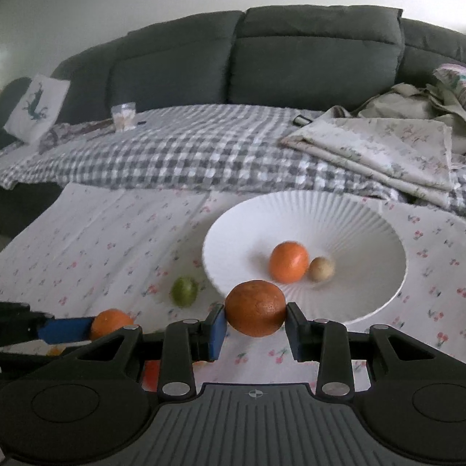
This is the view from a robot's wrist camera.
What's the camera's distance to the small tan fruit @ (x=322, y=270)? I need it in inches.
10.7 inches.

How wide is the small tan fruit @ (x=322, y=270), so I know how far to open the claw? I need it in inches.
1.1 inches.

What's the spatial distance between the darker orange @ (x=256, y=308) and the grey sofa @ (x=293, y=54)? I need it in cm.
90.6 centimeters.

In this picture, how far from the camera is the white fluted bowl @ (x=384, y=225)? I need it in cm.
29.8 centimeters.

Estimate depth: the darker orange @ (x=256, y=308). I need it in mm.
129 millimeters.

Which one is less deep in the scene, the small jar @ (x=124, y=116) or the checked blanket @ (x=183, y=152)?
The checked blanket.

